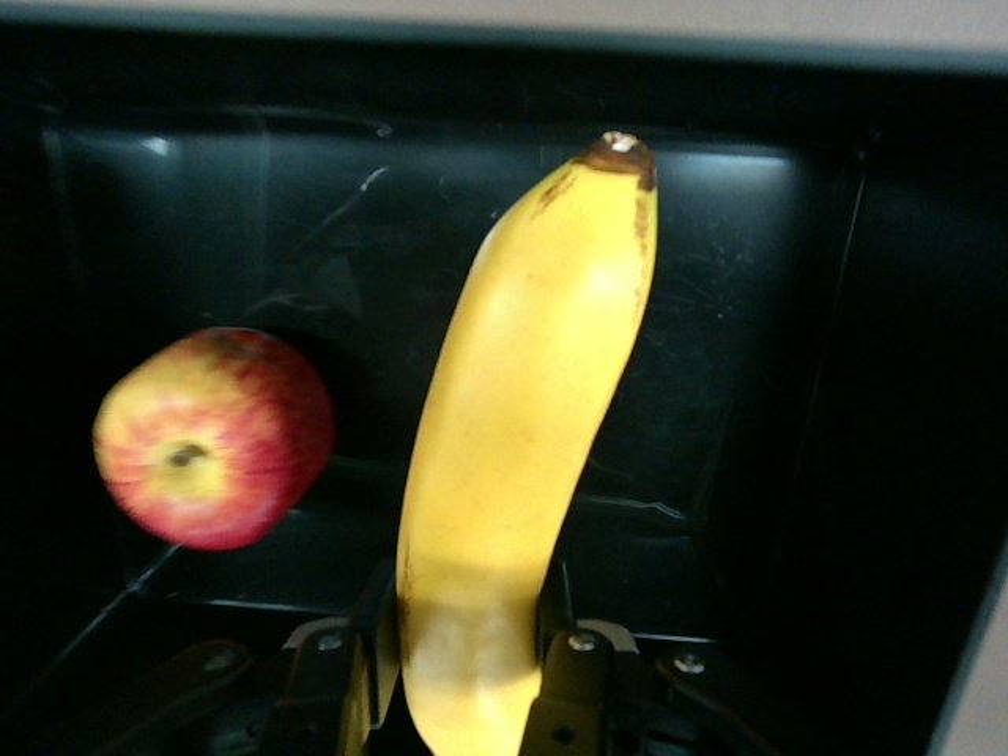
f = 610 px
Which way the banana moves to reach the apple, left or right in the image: left.
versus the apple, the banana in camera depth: closer
